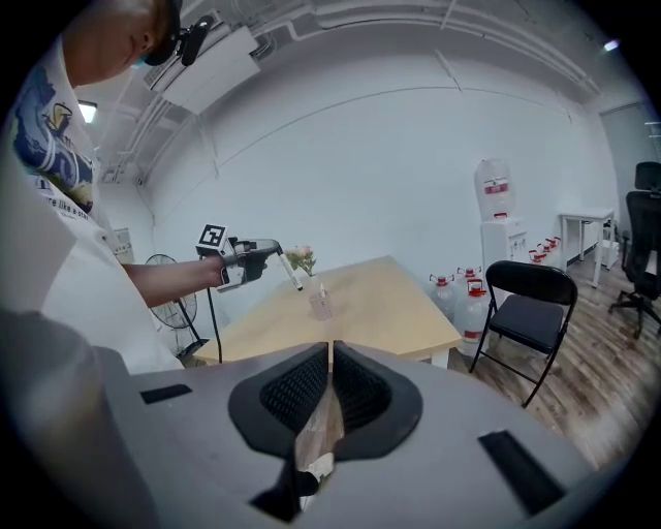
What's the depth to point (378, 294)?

Around 0.654 m.

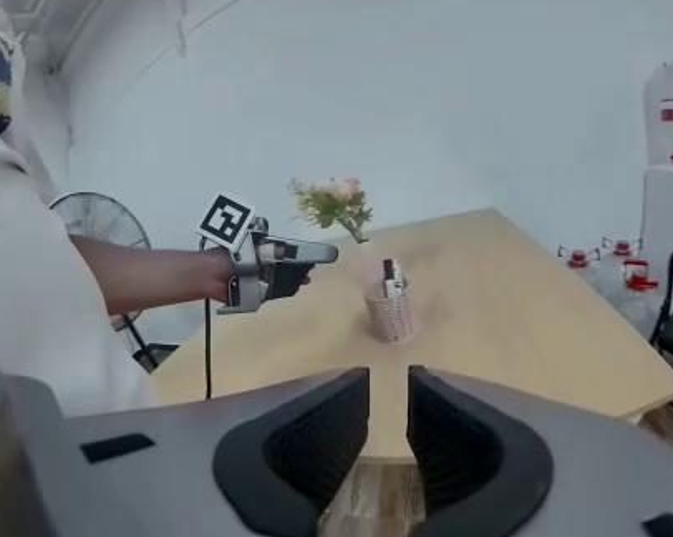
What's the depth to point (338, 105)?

Around 0.995 m.

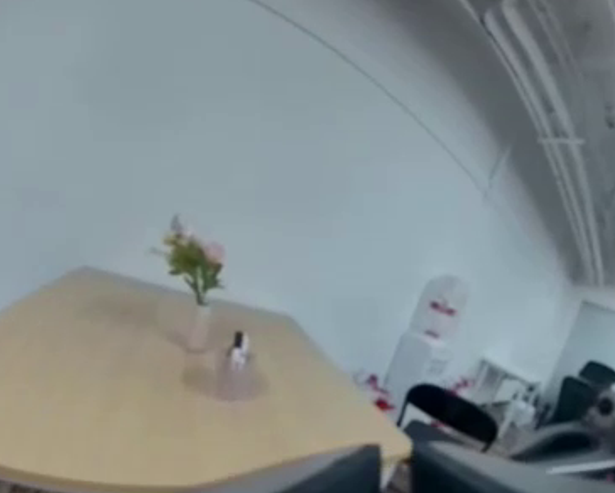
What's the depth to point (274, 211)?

Around 1.314 m.

